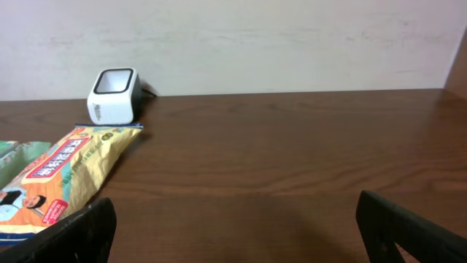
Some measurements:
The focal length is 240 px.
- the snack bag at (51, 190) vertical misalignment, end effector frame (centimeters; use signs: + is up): -10.9
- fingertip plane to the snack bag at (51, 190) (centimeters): 15.1
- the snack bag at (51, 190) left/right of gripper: left
